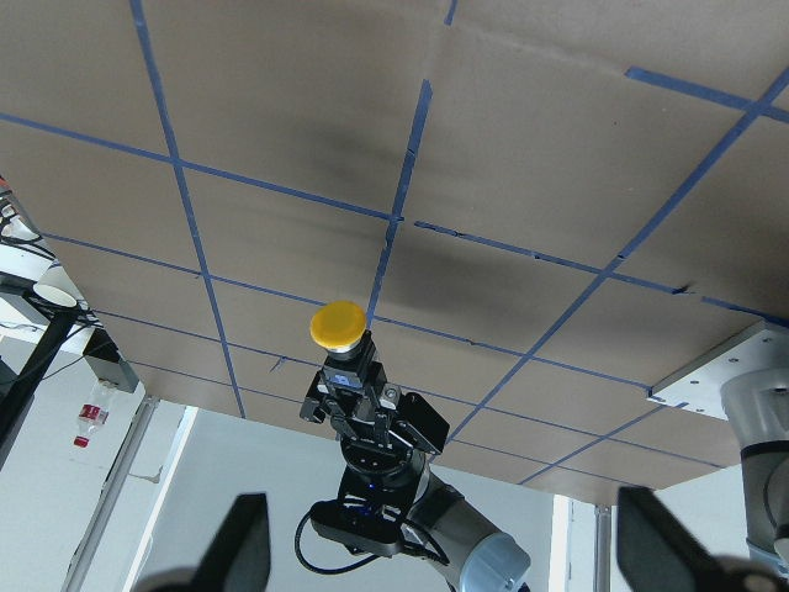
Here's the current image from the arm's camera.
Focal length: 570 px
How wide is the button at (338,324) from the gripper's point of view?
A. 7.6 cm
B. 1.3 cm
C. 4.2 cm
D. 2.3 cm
C.
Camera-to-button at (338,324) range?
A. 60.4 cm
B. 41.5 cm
B.
